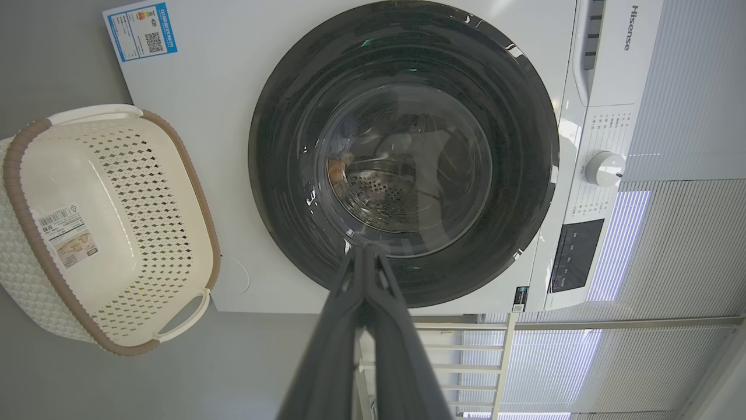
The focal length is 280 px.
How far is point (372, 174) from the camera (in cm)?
48.1
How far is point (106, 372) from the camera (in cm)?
38.6
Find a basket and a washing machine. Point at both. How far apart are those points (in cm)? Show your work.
Basket: pixel (109, 255), depth: about 40.4 cm
Washing machine: pixel (379, 120), depth: about 44.1 cm
Difference in the image plane: about 45.4 cm
Depth difference = 44.1 - 40.4 = 3.7 cm
Total distance = sqrt(difference in the image plane^2 + depth difference^2) = sqrt(45.4^2 + 3.7^2) = 45.6 cm
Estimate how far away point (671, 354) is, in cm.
143.8
